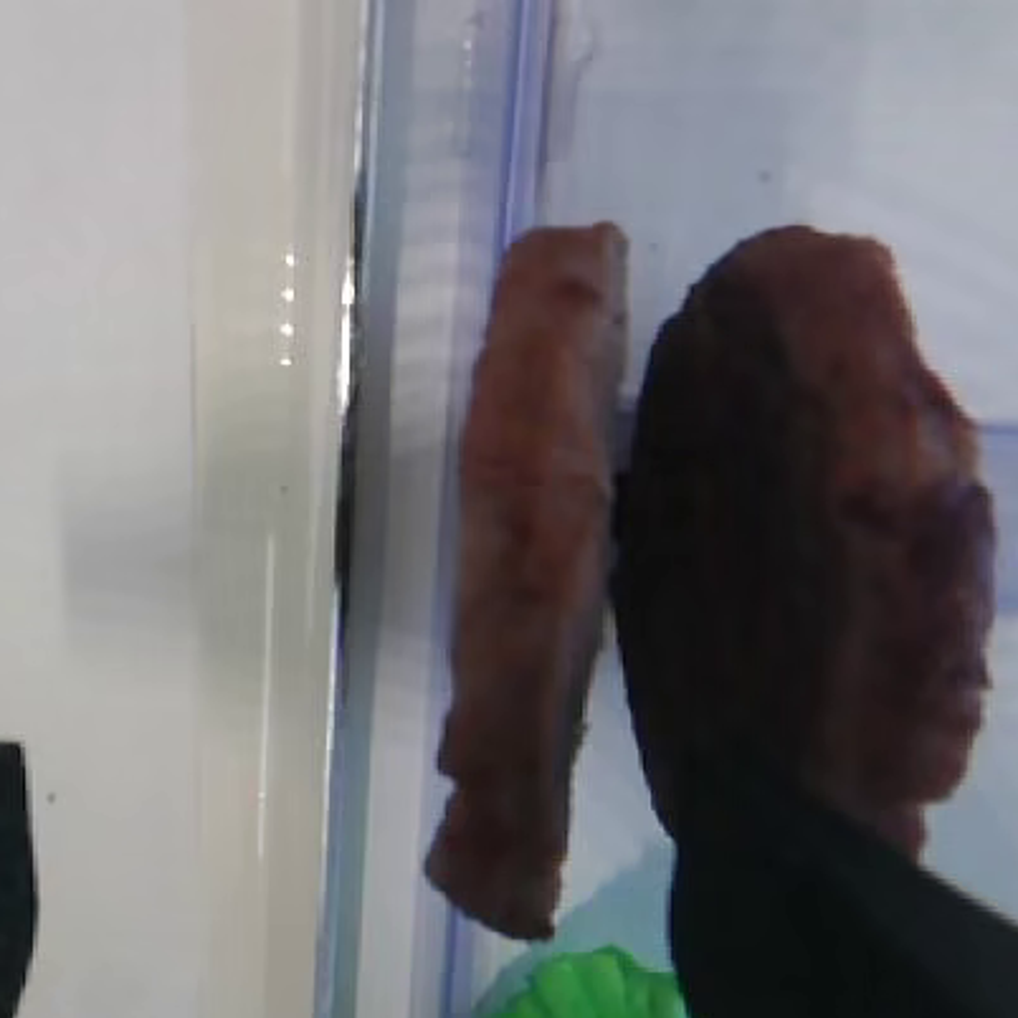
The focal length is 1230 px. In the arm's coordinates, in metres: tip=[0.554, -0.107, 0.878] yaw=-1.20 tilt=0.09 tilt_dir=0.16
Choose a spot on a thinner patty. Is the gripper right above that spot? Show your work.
Thinner patty: pixel (543, 583)
Going straight down, the gripper lands at: (339, 552)
Error right in the image ≈ 0.019 m
Error up in the image ≈ 0.022 m, ignoring height (the point only appears below the landing spot because of the viewpoint)
Image right, in the arm's axes = (cos(yaw), sin(yaw)) = (cos(-1.20), sin(-1.20)) = (0.362, -0.932)
Image up, in the arm's axes = (-sin(yaw), cos(yaw)) = (0.932, 0.362)
Move = error right · image right + error up · image up = 0.019 · (0.362, -0.932) + 0.022 · (0.932, 0.362) = (0.027, -0.010) m
New position = tip + move = (0.554, -0.107) + (0.027, -0.010) = (0.581, -0.117) m
Length of the move = √(0.027² + (-0.010)²) = 0.029 m
Lined up (within 0.02 m)? 0.029 ≥ 0.02, so no
